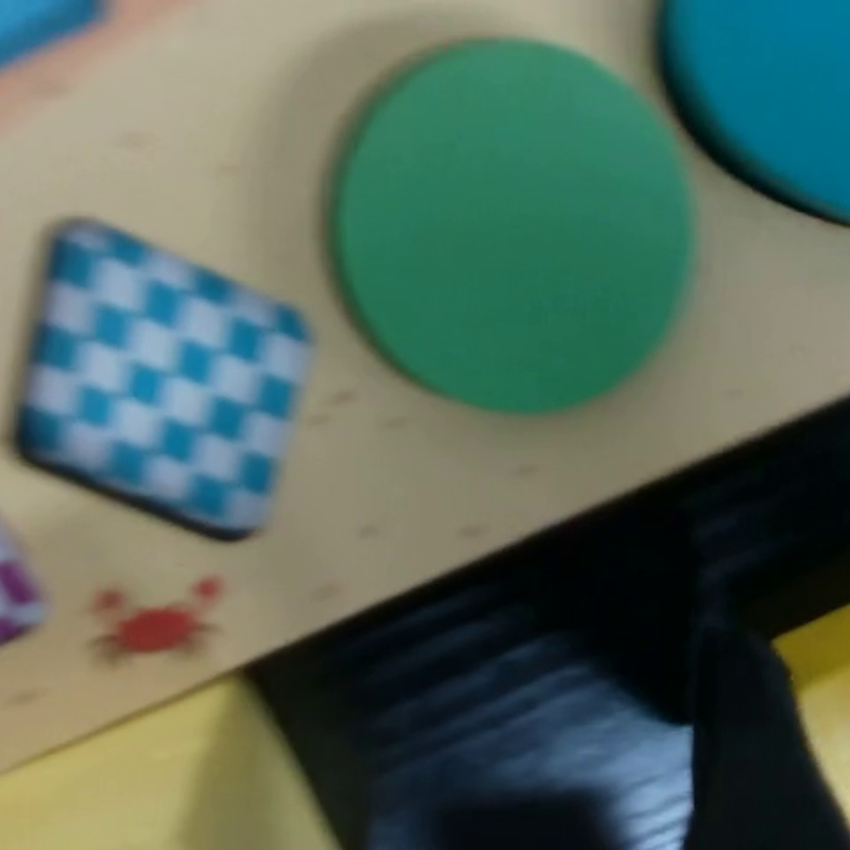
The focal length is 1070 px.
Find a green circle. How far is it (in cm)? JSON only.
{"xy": [510, 222], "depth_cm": 9.9}
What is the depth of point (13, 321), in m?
0.104
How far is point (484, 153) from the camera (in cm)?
9.7
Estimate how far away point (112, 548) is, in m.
0.109
